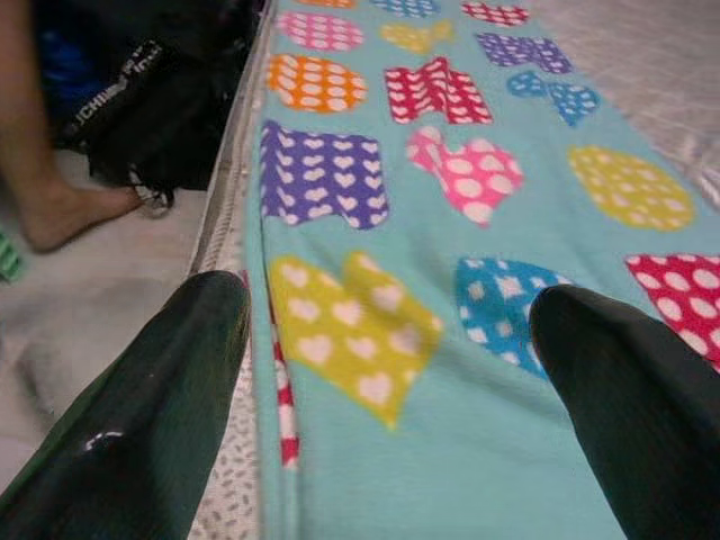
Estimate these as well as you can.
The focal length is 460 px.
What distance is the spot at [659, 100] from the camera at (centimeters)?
Estimated at 66.2 centimeters.
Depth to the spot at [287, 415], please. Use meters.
The depth is 0.251 meters.
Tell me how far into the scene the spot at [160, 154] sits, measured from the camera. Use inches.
Close to 36.4 inches.
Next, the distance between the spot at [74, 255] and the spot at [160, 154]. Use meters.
Estimated: 0.254 meters.
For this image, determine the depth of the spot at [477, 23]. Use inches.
Close to 30.8 inches.
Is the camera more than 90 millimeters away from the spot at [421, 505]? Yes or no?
Yes.
